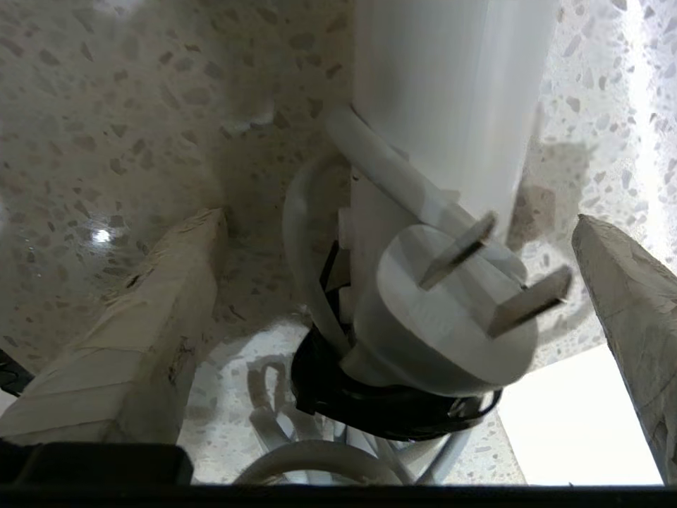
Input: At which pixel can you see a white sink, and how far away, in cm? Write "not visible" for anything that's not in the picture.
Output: not visible
Input: Give the pixel coordinates of a two-pin plug. Write "not visible" for anything that's not in the picture.
Output: column 449, row 318
Input: Does point column 472, row 414 sit beyond the 20cm mark from the camera? (Y/N)
Output: N.
